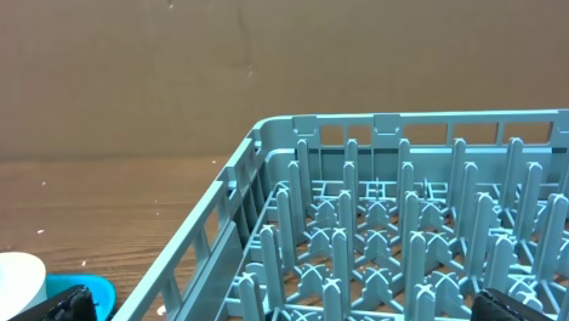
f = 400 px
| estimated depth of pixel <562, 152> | 41.7 cm. |
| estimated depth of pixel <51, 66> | 63.0 cm. |
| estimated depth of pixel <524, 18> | 51.5 cm. |
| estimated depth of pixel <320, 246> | 38.8 cm. |
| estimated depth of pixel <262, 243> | 29.2 cm. |
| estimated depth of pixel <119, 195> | 55.8 cm. |
